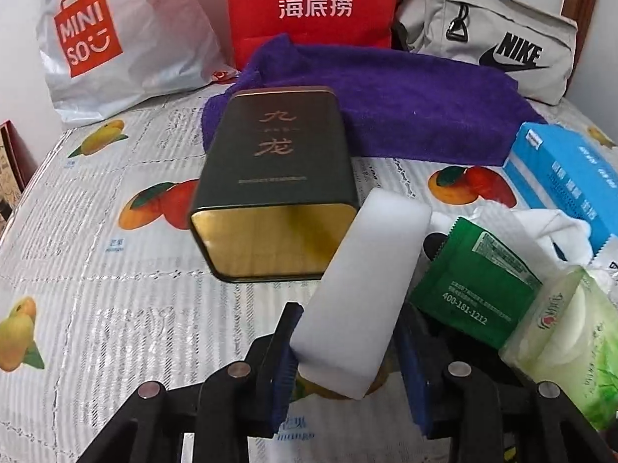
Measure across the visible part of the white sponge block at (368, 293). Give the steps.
Real span: about 2.9 cm
Edges: (324, 272), (400, 309)
Span in the image = sqrt((400 - 324)^2 + (309 - 272)^2) = 85 px
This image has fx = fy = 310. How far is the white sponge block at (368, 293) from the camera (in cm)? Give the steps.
Distance = focal length * real span / span in the image = 310 * 2.9 / 85 = 10.6 cm
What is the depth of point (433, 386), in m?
0.073
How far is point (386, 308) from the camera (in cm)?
9.9
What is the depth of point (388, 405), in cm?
13.0
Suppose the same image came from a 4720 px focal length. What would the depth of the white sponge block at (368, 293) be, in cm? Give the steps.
Distance = focal length * real span / span in the image = 4720 * 2.9 / 85 = 161.0 cm
